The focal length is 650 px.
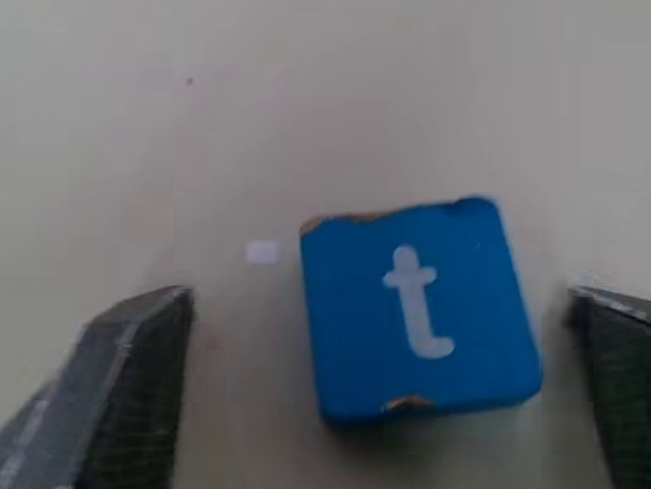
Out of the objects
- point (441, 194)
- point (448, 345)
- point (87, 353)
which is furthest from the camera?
point (441, 194)

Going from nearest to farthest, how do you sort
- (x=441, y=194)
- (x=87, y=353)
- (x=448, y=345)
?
(x=87, y=353)
(x=448, y=345)
(x=441, y=194)

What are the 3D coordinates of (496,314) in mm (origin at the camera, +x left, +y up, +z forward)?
(-24, -10, 93)

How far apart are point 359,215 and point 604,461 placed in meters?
0.050

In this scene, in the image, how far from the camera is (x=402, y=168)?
0.385 feet

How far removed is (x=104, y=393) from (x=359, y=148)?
0.070m

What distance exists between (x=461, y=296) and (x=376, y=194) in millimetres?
28

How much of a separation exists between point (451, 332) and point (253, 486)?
3.5 centimetres

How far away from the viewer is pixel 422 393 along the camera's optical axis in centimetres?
8.8

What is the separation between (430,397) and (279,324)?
0.027 metres

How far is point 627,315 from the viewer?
0.085 metres

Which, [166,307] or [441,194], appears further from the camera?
[441,194]

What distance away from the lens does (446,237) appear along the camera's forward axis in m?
0.099

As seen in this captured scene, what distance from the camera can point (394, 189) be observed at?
0.115 meters

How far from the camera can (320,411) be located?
9.5 cm

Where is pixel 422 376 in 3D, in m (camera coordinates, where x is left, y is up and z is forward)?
(-0.013, -0.018, 0.089)

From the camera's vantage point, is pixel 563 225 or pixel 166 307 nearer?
pixel 166 307

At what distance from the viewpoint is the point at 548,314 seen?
4.13 inches

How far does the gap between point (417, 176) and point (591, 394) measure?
0.149 feet

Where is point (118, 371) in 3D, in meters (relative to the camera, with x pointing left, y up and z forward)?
(0.022, -0.014, 0.067)

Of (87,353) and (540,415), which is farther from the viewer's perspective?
(540,415)

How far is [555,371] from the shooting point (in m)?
0.100

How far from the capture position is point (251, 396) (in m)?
0.096
